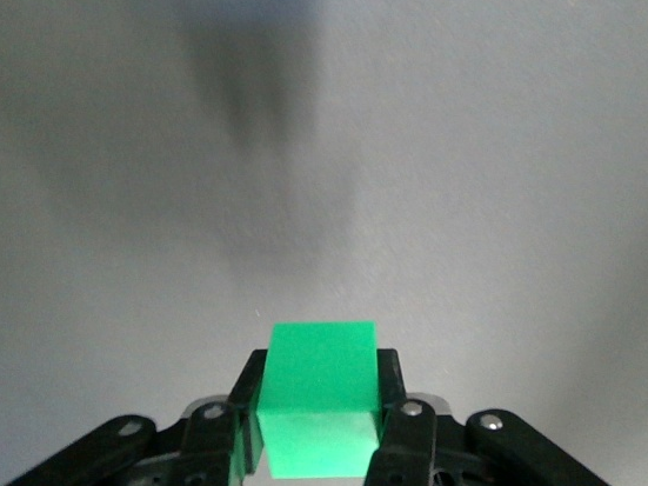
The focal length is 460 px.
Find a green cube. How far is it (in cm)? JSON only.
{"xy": [321, 398], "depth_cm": 12.5}
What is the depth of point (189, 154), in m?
0.203
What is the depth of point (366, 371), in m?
0.134
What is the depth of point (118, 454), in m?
0.101
